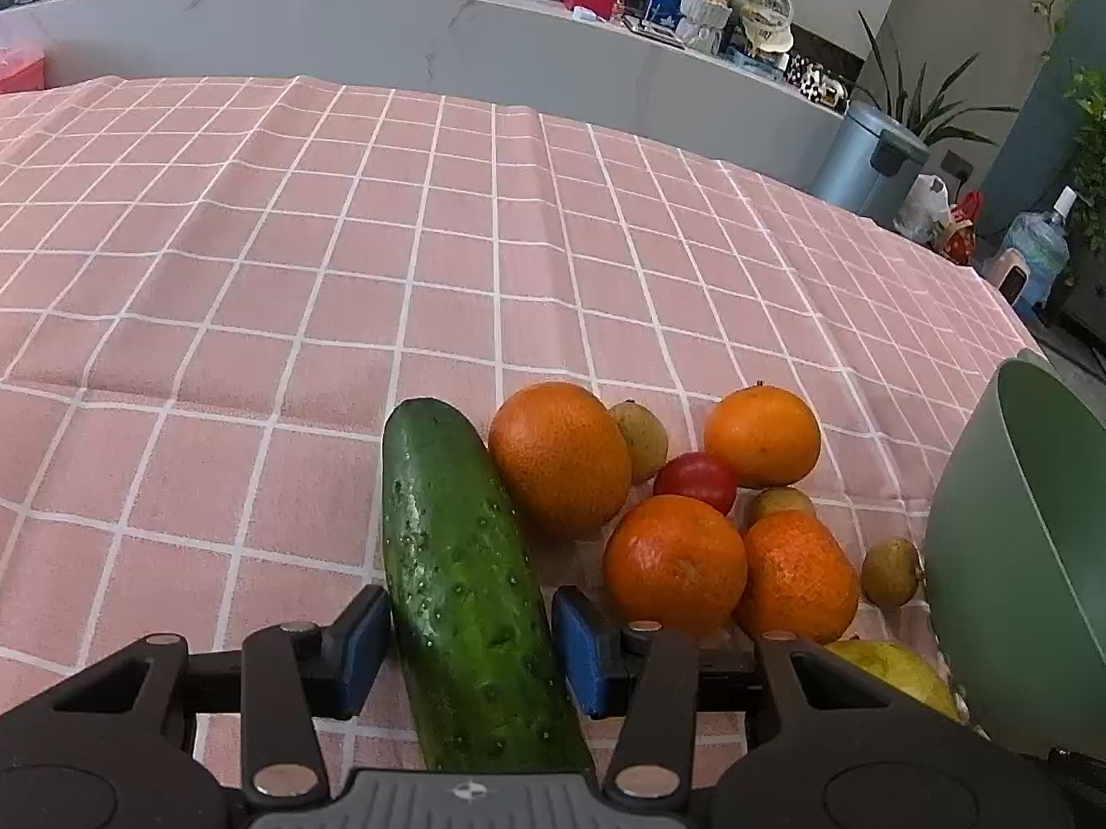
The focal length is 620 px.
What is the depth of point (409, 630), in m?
0.14
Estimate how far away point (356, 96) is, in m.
0.40
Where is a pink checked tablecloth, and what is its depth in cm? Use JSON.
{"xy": [219, 276], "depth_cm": 24.7}
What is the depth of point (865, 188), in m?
1.18
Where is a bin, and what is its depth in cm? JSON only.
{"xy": [871, 165], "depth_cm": 112.8}
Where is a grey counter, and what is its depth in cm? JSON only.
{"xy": [384, 45], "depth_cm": 128.1}
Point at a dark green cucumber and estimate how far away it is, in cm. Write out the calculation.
Pixel: (458, 565)
Endpoints: (394, 617), (535, 574)
Size in pixels = sqrt((535 - 394)**2 + (617 - 574)**2) = 147 px
Actual size ~ 3.6 cm
Distance from the camera = focal length * actual size / size in pixels = 620 * 3.6 / 147 = 15.2 cm
